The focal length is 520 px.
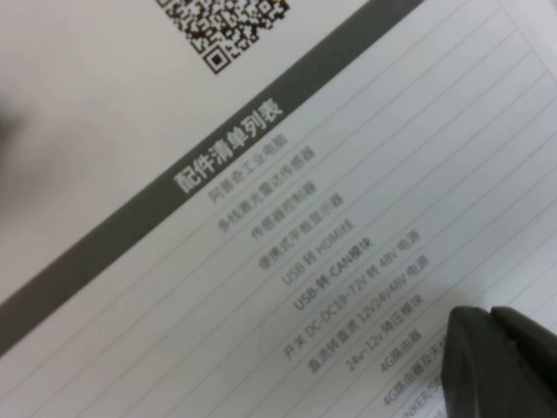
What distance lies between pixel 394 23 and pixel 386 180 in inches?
1.45

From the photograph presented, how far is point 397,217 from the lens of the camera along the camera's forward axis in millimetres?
121

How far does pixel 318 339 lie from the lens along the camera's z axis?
0.385 feet

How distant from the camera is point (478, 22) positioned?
128 millimetres

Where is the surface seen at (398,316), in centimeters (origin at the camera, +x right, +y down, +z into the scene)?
(2.8, 2.3, 12.1)

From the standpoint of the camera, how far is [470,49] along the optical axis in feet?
0.42

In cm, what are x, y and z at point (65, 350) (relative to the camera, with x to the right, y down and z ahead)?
(-4.3, 2.7, 10.8)

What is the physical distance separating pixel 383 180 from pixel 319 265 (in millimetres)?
24

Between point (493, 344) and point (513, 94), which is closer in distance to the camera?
point (493, 344)

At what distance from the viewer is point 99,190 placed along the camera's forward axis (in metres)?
0.11

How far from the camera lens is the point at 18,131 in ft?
0.35

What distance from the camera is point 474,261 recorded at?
0.12m

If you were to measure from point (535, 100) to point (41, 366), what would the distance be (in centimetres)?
12.7

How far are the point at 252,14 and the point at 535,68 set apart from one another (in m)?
0.07

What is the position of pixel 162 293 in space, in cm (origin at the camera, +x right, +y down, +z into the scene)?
(-2.4, 1.6, 11.1)

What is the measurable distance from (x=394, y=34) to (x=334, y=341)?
7.2cm

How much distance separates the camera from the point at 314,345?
0.12 metres

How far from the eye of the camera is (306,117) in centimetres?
11.8

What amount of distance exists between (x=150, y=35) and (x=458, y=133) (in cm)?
7.3
